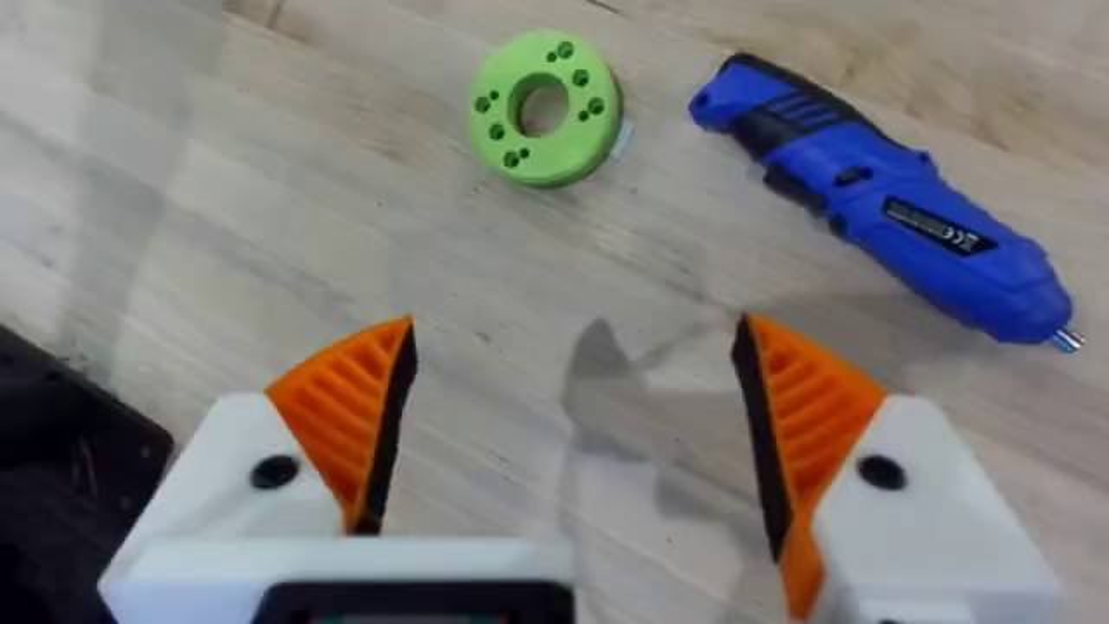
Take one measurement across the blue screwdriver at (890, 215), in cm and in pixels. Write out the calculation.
Actual span ≈ 5.3 cm
Opposite edges: (865, 251), (931, 159)
Apparent span = √((931 - 865)² + (251 - 159)²) = 113 px
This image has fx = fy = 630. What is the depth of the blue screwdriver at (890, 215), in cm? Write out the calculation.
Depth = focal length · actual span / apparent span = 630 · 5.3 / 113 = 29.5 cm
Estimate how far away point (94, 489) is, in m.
0.451
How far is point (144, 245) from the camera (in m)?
0.460
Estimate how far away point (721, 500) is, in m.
0.358
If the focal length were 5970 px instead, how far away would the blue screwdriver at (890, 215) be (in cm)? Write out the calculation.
Depth = focal length · actual span / apparent span = 5970 · 5.3 / 113 = 280.0 cm
